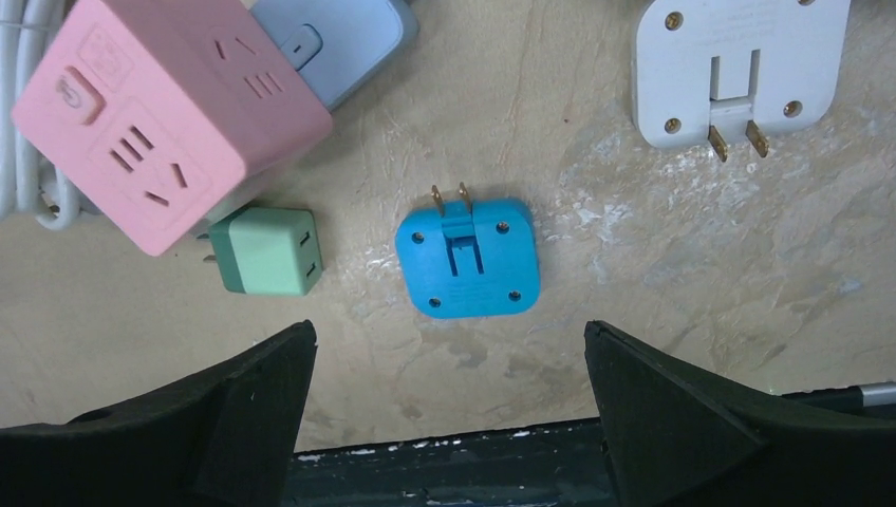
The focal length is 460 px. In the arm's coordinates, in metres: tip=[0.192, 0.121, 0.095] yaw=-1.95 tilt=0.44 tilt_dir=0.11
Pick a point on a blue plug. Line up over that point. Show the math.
Blue plug: at (465, 240)
Going straight down, the gripper lands at: (485, 252)
Gap right in the picture ≈ -0.010 m
Gap up in the picture ≈ 0.004 m
Picture right, in the arm's axes = (cos(yaw), sin(yaw)) = (cos(-1.95), sin(-1.95)) = (-0.370, -0.929)
Picture up, in the arm's axes = (-sin(yaw), cos(yaw)) = (0.929, -0.370)
Move = gap right × picture right + gap up × picture up = -0.010 × (-0.370, -0.929) + 0.004 × (0.929, -0.370) = (0.007, 0.008) m
Target = tip + move = (0.192, 0.121) + (0.007, 0.008) = (0.199, 0.129) m
Distance to move = √(0.007² + 0.008²) = 0.011 m
Lined up to begin with (within 0.02 m)? 0.011 < 0.02, so yes
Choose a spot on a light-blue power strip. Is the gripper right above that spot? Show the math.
Light-blue power strip: at (337, 37)
Going straight down, the gripper lands at: (485, 252)
Gap right in the picture ≈ -0.054 m
Gap up in the picture ≈ 0.090 m
Picture right, in the arm's axes = (cos(yaw), sin(yaw)) = (cos(-1.95), sin(-1.95)) = (-0.370, -0.929)
Picture up, in the arm's axes = (-sin(yaw), cos(yaw)) = (0.929, -0.370)
Move = gap right × picture right + gap up × picture up = -0.054 × (-0.370, -0.929) + 0.090 × (0.929, -0.370) = (0.104, 0.017) m
Target = tip + move = (0.192, 0.121) + (0.104, 0.017) = (0.296, 0.138) m
Distance to move = √(0.104² + 0.017²) = 0.105 m
Lined up (within 0.02 m)? 0.105 ≥ 0.02, so no
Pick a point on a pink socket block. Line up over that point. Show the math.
Pink socket block: at (166, 106)
Going straight down, the gripper lands at: (485, 252)
Gap right in the picture ≈ -0.080 m
Gap up in the picture ≈ 0.071 m
Picture right, in the arm's axes = (cos(yaw), sin(yaw)) = (cos(-1.95), sin(-1.95)) = (-0.370, -0.929)
Picture up, in the arm's axes = (-sin(yaw), cos(yaw)) = (0.929, -0.370)
Move = gap right × picture right + gap up × picture up = -0.080 × (-0.370, -0.929) + 0.071 × (0.929, -0.370) = (0.096, 0.048) m
Target = tip + move = (0.192, 0.121) + (0.096, 0.048) = (0.288, 0.169) m
Distance to move = √(0.096² + 0.048²) = 0.107 m
Lined up to begin with (within 0.02 m)? 0.107 ≥ 0.02, so no
